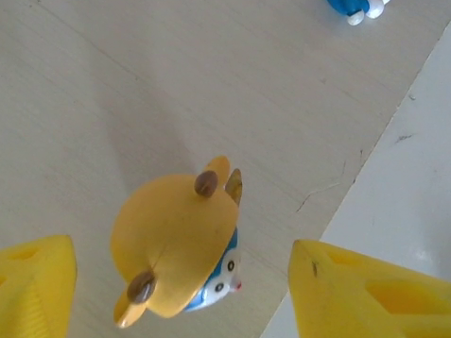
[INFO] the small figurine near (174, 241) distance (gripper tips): 1 in
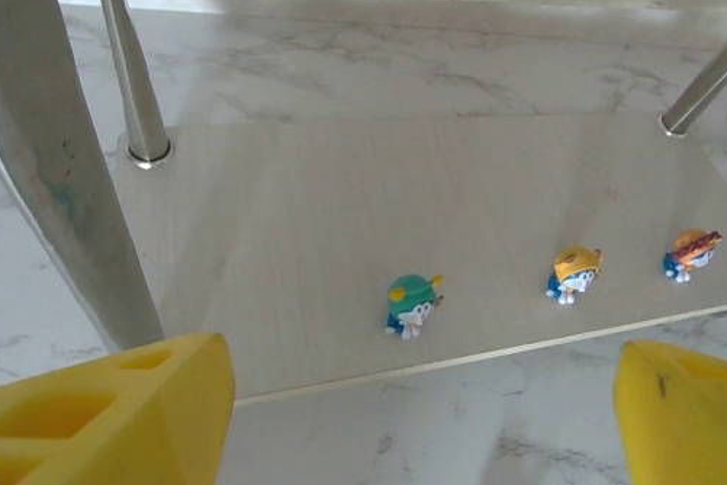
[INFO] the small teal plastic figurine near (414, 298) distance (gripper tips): 9 in
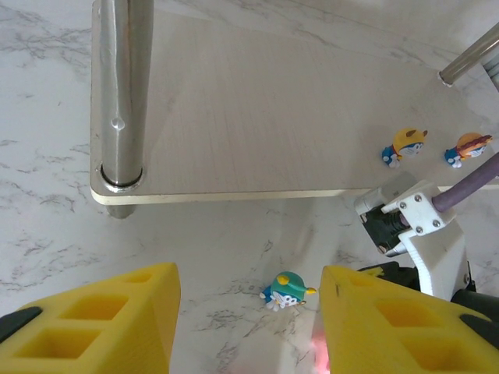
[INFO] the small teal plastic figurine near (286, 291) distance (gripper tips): 6 in
